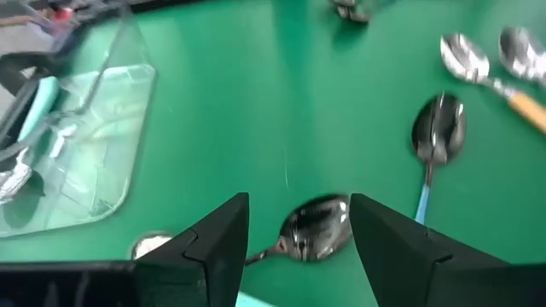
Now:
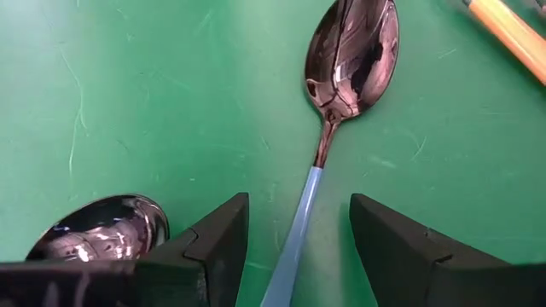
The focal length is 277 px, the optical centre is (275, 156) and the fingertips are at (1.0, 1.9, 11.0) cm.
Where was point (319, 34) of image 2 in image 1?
[419, 119]
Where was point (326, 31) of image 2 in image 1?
[424, 117]
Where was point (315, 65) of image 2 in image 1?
[418, 134]
